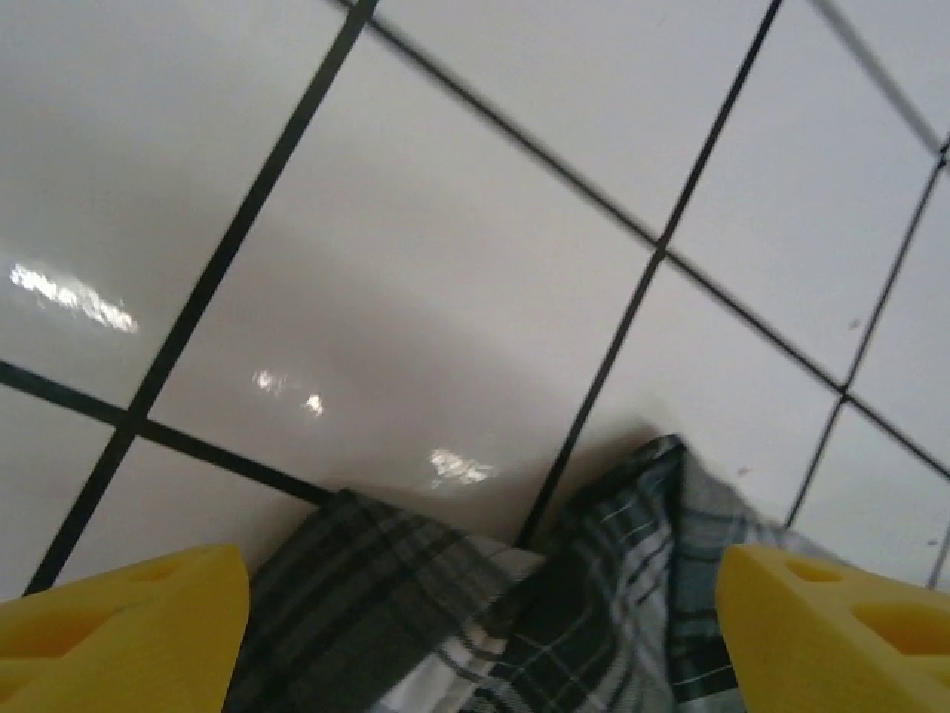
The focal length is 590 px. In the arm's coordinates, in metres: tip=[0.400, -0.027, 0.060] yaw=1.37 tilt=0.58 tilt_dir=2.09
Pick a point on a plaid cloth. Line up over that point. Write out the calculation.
Plaid cloth: pixel (383, 609)
Going straight down, the gripper lands at: (381, 484)
Gap right in the image ≈ -0.008 m
Gap up in the image ≈ -0.018 m
Image right, in the arm's axes = (cos(yaw), sin(yaw)) = (cos(1.37), sin(1.37)) = (0.199, 0.980)
Image up, in the arm's axes = (-sin(yaw), cos(yaw)) = (-0.980, 0.199)
Move = gap right * image right + gap up * image up = -0.008 * (0.199, 0.980) + (-0.018) * (-0.980, 0.199) = (0.016, -0.011) m
New position = tip + move = (0.400, -0.027) + (0.016, -0.011) = (0.416, -0.038) m
Distance to move = sqrt(0.016^2 + (-0.011)^2) = 0.019 m
Already lined up (within 0.02 m)? 0.019 < 0.02, so yes
